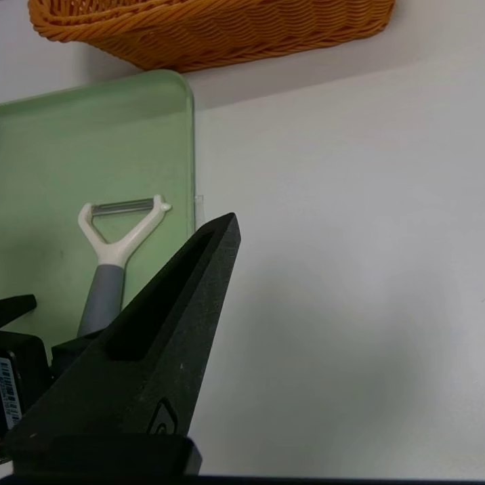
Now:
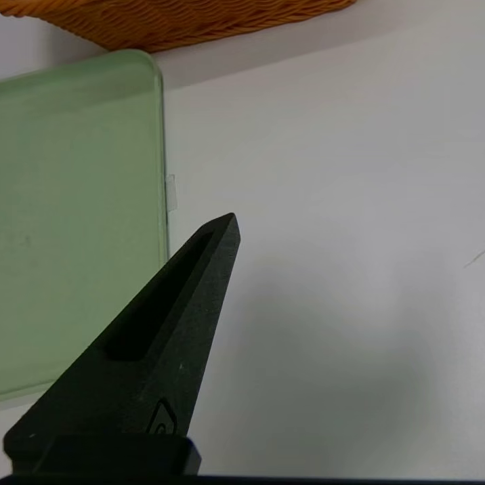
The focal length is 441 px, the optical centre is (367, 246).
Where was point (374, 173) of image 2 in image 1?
[399, 202]
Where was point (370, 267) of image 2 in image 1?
[393, 295]
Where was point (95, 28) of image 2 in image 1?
[133, 50]
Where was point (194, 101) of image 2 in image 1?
[224, 123]
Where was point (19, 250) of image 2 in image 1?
[53, 264]
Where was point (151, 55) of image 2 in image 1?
[183, 75]
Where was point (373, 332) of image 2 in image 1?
[394, 361]
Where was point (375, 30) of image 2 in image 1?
[403, 59]
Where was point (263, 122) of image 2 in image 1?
[291, 146]
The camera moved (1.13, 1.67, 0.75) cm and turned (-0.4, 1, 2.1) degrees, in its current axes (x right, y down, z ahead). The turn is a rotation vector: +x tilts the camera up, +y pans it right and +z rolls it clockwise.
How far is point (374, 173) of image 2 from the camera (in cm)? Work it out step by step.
Same point in image 1: (399, 202)
Lens distortion: small
Without the rotation = (399, 202) rotated by (0.4, -1, -2.1) degrees = (390, 198)
Parallax in y = 198 - 173 = 25 px
Pixels from centre = 198 - 246 = -48 px
Depth = (focal length * move down - pixels from centre * move ahead) / parallax = (441 * 1.67 - (-48) * 0.75) / 25 = (736.47 - (-36)) / 25 = 772.47 / 25 = 30.9 cm
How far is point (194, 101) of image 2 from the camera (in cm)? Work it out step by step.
Same point in image 1: (224, 123)
Lens distortion: small
Without the rotation = (224, 123) rotated by (0.4, -1, -2.1) degrees = (211, 124)
Parallax in y = 124 - 101 = 23 px
Pixels from centre = 124 - 246 = -122 px
Depth = (focal length * move down - pixels from centre * move ahead) / parallax = (441 * 1.67 - (-122) * 0.75) / 23 = (736.47 - (-91.5)) / 23 = 827.97 / 23 = 36.0 cm
